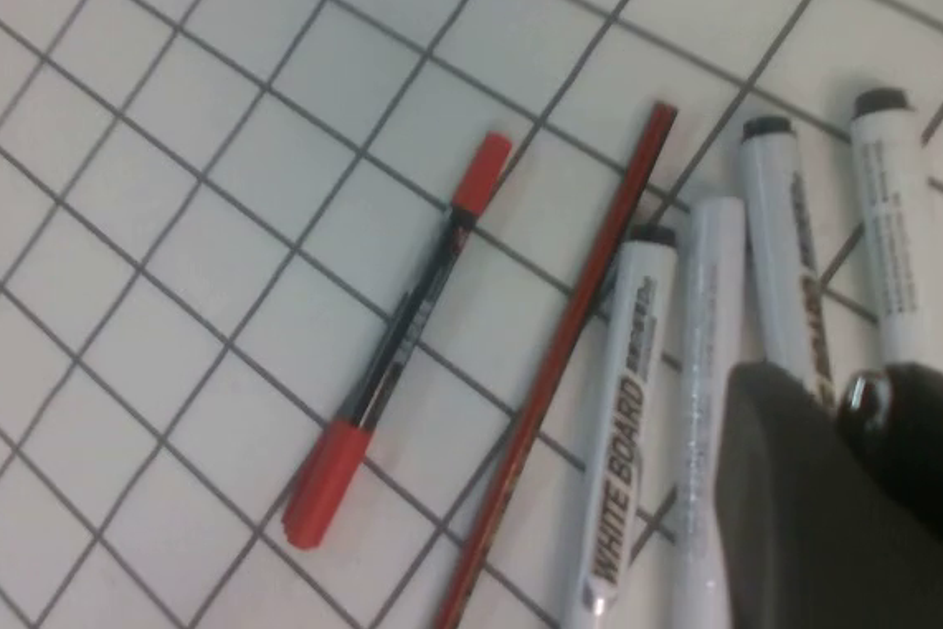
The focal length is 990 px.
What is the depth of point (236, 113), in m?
0.35
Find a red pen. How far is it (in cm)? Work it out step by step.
Location: (339, 451)
Edge pixels: (292, 543), (497, 134)
Size in pixels = √((497 - 292)² + (543 - 134)²) = 457 px
True size ≈ 13.7 cm
Distance from the camera = focal length · true size / size in pixels = 990 · 13.7 / 457 = 29.7 cm
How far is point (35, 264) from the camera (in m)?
0.37
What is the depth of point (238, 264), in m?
0.34
